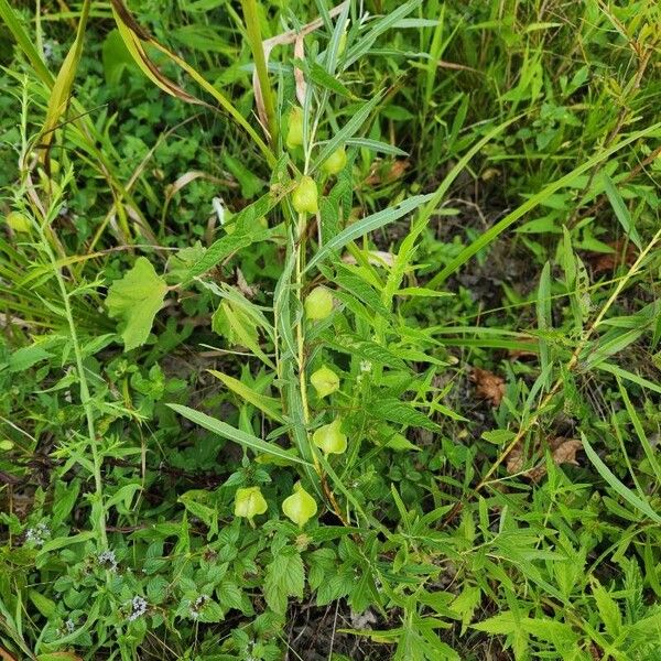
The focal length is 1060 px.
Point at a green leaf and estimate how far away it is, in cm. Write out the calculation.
Position in the image: (236, 434)
Edge pixels: (168, 404), (309, 465)
Size in pixels = √((309 − 168)² + (465 − 404)²) = 154 px
True size ≈ 8.1 cm
Depth = focal length × true size ÷ size in pixels = 1060 × 8.1 ÷ 154 = 55.8 cm
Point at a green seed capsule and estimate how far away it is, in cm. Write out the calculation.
Position in the image: (300, 506)
Edge pixels: (299, 481), (301, 527)
Size in pixels = √((301 − 299)² + (527 − 481)²) = 46 px
True size ≈ 2.4 cm
Depth = focal length × true size ÷ size in pixels = 1060 × 2.4 ÷ 46 = 55.3 cm
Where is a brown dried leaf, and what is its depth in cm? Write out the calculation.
Position in the image: (557, 456)
Edge pixels: (506, 467), (582, 446)
Size in pixels = √((582 − 506)² + (467 − 446)²) = 79 px
True size ≈ 5.5 cm
Depth = focal length × true size ÷ size in pixels = 1060 × 5.5 ÷ 79 = 73.8 cm
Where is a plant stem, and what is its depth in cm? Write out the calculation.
Position in the image: (84, 390)
Edge pixels: (46, 223), (106, 546)
Size in pixels = √((106 − 46)² + (546 − 223)²) = 329 px
True size ≈ 18.9 cm
Depth = focal length × true size ÷ size in pixels = 1060 × 18.9 ÷ 329 = 60.9 cm
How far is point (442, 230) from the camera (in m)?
0.843
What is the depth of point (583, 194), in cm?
79.3
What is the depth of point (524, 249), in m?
0.834
